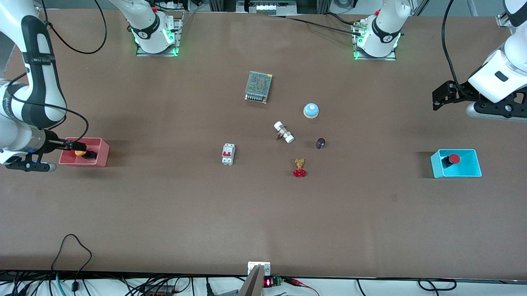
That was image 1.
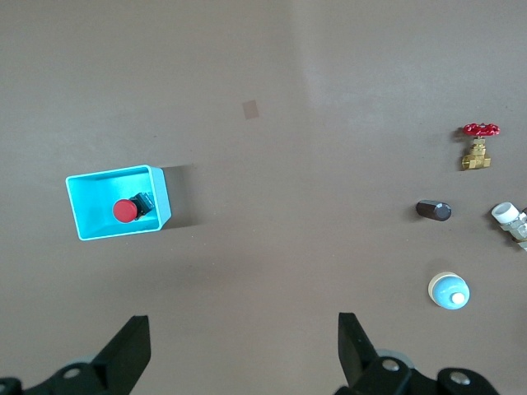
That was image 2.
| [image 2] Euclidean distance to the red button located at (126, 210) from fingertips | 407 mm |
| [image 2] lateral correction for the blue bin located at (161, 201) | Left |
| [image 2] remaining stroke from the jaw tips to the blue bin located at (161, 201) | 379 mm |
